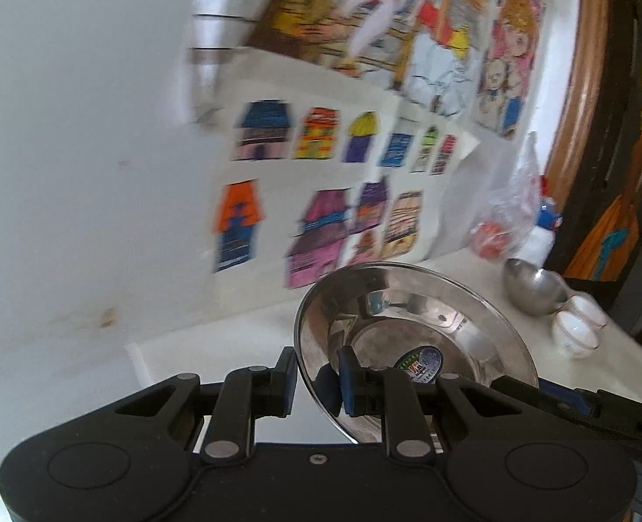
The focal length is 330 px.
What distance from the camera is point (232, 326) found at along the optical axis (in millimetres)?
289

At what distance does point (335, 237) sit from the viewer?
0.349 metres

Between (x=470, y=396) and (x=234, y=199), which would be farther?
(x=234, y=199)

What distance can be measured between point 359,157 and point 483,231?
374 millimetres

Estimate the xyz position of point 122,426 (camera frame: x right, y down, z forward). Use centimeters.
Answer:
(-4.6, 3.7, 5.8)

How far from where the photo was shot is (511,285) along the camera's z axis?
42.6 cm

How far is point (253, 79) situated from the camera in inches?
8.01

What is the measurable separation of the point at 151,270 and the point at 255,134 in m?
0.129

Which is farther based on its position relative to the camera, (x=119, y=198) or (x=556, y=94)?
(x=556, y=94)

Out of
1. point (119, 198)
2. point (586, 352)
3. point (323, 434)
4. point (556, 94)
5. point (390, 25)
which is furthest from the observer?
point (556, 94)

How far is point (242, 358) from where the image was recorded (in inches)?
10.23

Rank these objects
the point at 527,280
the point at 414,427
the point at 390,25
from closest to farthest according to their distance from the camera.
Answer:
the point at 414,427 < the point at 390,25 < the point at 527,280

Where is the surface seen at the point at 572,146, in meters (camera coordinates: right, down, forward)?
(0.550, -0.258, 0.528)

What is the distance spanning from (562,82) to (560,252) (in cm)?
50.2

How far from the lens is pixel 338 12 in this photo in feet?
0.685

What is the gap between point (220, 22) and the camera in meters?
0.162

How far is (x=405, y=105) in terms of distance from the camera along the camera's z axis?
31.5 cm

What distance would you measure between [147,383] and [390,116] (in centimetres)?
32.8

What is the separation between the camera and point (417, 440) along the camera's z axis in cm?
6.0

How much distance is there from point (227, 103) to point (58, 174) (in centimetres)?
12.3

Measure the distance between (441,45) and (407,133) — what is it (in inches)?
4.81

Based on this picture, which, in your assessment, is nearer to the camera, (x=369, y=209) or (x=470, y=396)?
(x=470, y=396)

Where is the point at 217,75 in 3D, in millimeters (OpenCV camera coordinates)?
(-68, -125, 185)
